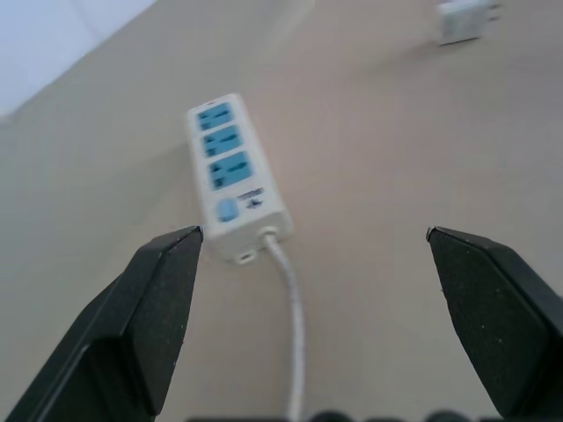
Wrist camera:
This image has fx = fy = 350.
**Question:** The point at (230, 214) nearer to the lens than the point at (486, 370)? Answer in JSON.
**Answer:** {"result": false}

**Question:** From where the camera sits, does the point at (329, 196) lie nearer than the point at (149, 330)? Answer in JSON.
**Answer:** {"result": false}

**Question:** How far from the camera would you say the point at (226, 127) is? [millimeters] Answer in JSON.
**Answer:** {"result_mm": 293}

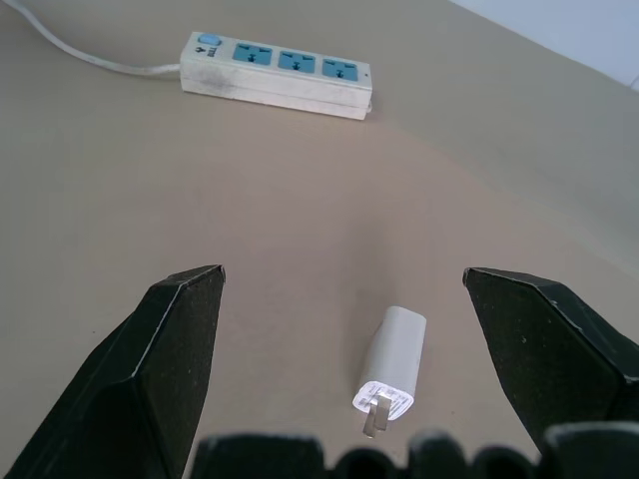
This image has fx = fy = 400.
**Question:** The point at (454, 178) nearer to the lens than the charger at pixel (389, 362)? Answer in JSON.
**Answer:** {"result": false}

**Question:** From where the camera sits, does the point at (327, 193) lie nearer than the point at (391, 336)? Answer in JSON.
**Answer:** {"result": false}

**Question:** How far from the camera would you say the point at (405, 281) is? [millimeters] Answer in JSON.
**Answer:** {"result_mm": 276}

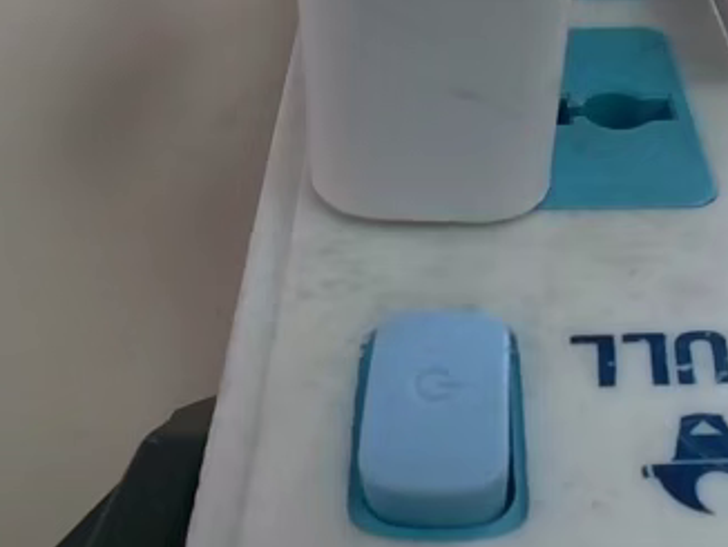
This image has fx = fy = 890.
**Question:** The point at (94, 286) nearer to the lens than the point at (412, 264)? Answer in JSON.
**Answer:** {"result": false}

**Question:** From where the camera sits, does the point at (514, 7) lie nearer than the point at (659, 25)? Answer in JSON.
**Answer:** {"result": true}

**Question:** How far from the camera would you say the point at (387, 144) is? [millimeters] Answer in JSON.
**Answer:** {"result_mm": 83}

